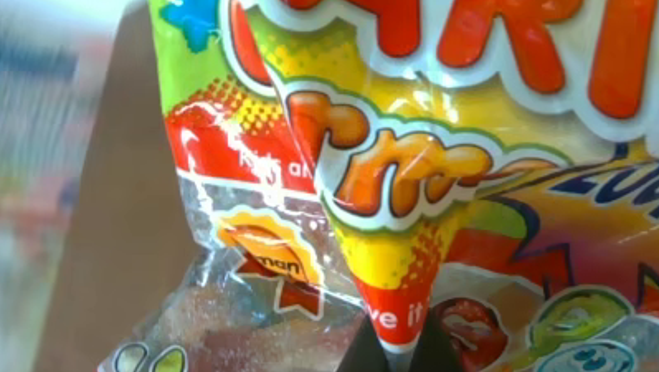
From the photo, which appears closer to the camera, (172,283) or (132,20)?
(172,283)

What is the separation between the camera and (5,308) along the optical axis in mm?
1102

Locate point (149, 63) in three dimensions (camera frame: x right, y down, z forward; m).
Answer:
(-0.268, -0.186, 0.834)

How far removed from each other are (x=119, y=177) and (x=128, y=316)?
217mm

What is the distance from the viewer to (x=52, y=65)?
3.690 ft

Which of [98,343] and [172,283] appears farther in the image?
[98,343]

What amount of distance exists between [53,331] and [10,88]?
1.656ft

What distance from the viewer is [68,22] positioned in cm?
112.3

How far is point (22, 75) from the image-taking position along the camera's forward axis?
109.6cm

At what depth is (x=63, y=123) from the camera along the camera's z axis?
1.150 m

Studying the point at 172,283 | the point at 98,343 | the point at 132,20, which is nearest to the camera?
the point at 172,283

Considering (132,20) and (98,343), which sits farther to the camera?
(132,20)

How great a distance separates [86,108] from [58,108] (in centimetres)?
5.1

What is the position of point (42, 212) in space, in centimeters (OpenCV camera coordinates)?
(-56.5, 5.0, 113.6)

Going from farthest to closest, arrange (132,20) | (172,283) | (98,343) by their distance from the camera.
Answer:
(132,20)
(98,343)
(172,283)

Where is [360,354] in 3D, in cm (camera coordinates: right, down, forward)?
(0.5, 2.3, 7.6)

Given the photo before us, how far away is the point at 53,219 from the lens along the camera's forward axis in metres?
1.149

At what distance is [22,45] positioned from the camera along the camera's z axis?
3.565ft

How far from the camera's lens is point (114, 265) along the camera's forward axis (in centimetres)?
75.7

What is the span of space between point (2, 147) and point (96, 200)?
36.8 centimetres

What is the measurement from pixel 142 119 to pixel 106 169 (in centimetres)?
11.4

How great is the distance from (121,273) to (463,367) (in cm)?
72.8

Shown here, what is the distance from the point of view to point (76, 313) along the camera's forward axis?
0.814 metres
